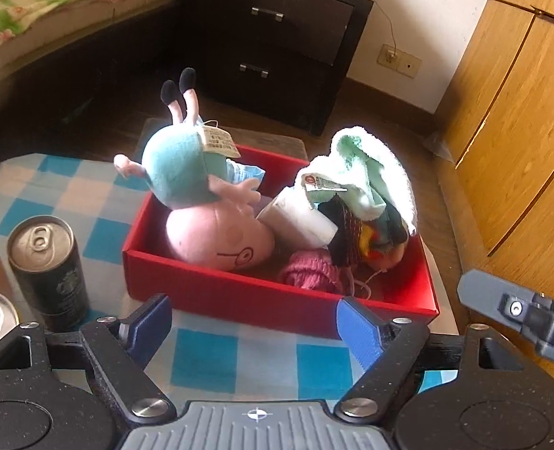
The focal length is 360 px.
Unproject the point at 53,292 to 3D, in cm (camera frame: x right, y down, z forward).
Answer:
(-15.8, 4.9, 21.5)

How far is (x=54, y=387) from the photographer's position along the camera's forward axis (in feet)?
0.191

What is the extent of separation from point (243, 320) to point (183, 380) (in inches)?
3.07

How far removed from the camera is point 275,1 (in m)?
0.854

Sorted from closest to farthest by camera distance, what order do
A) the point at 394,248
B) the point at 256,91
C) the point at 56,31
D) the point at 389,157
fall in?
the point at 389,157
the point at 394,248
the point at 56,31
the point at 256,91

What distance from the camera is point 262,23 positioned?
907mm

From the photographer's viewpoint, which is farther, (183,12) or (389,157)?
(183,12)

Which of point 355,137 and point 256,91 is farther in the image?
point 256,91

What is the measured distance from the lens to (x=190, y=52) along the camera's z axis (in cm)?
100.7

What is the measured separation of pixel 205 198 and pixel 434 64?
1320 millimetres

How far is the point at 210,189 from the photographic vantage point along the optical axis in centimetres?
28.0

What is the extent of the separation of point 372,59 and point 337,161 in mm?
1172

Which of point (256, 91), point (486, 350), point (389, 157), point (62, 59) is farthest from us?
point (256, 91)

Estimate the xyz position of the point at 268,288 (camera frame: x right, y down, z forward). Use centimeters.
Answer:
(-0.6, 4.9, 27.3)

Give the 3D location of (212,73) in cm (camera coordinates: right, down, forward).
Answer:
(-20.0, -48.0, 104.7)

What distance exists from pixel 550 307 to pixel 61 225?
0.294 metres

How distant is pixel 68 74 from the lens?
56.8 centimetres

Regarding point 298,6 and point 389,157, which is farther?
point 298,6

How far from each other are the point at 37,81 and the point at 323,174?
54.1 cm

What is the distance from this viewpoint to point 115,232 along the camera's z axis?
1.144 ft

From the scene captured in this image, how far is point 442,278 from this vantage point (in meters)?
0.838

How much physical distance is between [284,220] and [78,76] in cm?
59.2

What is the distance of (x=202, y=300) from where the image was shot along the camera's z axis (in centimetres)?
29.2
